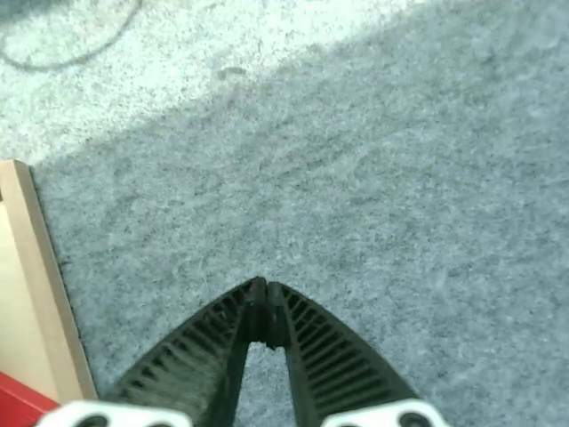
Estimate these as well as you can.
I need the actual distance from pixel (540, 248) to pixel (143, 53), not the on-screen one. Around 18.7 centimeters
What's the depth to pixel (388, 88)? Around 16.8 centimeters
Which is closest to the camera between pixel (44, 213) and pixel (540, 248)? Pixel (540, 248)
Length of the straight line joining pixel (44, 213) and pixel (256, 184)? Around 9.8 centimeters
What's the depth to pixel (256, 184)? Around 16.9 centimeters
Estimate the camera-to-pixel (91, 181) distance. Around 18.0 centimeters
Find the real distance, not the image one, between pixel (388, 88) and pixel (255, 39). Around 6.3 centimeters
